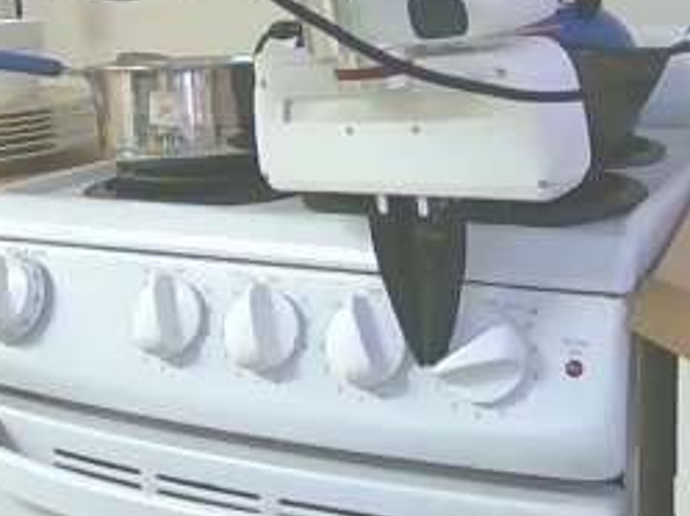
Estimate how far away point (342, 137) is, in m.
0.587
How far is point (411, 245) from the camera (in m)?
0.577
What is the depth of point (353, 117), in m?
0.581
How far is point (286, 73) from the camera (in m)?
0.606
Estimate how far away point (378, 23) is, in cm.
52.5
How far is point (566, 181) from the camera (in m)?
0.509
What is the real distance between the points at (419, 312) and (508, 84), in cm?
15.0
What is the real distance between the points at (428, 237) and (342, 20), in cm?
12.3
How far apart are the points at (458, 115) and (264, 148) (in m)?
0.141
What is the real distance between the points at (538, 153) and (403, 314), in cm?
14.1
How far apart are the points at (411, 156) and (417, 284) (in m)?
0.073
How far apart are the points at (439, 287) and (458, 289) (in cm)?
1.9
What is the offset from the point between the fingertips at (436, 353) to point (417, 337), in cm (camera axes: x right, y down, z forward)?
-1.1, -1.1, -0.7
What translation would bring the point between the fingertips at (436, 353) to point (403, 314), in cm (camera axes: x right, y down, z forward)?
-1.8, -2.2, -0.4
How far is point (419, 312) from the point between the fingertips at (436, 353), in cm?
3.0
